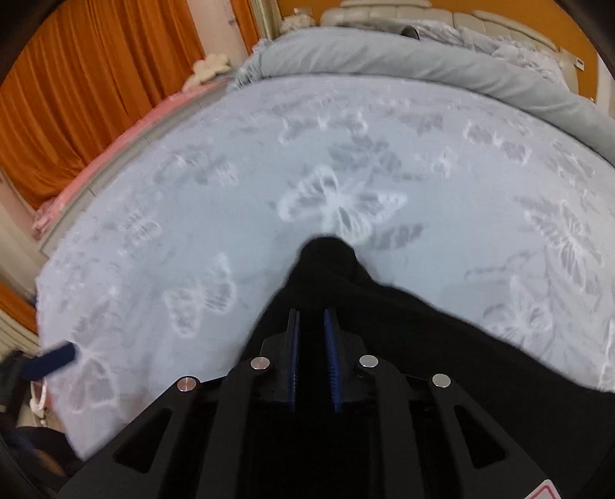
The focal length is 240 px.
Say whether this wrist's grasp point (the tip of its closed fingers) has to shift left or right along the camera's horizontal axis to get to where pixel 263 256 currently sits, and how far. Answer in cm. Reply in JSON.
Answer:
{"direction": "left", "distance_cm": 3.9}

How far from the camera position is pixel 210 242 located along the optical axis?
22.2cm

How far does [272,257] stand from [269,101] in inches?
20.61

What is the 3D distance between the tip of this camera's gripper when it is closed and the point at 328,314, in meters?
0.018

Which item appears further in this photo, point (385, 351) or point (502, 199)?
point (502, 199)

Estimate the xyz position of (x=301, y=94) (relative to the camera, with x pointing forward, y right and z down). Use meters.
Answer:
(0.511, -0.018, -0.425)

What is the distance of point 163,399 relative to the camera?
0.183ft

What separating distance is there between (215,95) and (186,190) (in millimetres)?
1668

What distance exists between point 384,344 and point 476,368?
62 mm

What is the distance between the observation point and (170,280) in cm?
20.3

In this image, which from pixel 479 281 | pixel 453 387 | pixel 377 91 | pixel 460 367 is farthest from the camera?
pixel 377 91

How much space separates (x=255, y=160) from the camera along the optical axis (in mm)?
307

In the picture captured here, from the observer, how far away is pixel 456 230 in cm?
17.6

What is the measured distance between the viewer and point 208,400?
64mm

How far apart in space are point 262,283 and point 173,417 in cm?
13.5

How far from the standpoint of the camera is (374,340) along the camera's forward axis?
0.123 meters

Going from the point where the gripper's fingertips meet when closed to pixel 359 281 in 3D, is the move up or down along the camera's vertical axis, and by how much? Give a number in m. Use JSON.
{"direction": "up", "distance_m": 0.021}

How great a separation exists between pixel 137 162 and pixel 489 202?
74.7 cm

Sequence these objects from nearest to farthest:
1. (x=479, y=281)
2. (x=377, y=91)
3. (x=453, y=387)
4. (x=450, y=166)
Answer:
(x=453, y=387)
(x=479, y=281)
(x=450, y=166)
(x=377, y=91)

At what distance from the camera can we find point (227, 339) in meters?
0.157

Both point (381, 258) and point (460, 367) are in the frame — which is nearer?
point (460, 367)

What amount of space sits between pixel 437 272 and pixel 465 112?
416 mm

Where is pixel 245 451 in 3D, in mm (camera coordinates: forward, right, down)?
(43, -16, 48)

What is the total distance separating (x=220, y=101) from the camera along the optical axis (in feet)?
2.275

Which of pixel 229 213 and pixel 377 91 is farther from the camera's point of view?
pixel 377 91

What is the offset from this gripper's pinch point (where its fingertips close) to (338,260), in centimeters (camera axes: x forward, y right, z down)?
(2.7, 1.8, -3.5)

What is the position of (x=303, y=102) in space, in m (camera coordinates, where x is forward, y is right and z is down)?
(0.454, -0.012, -0.351)
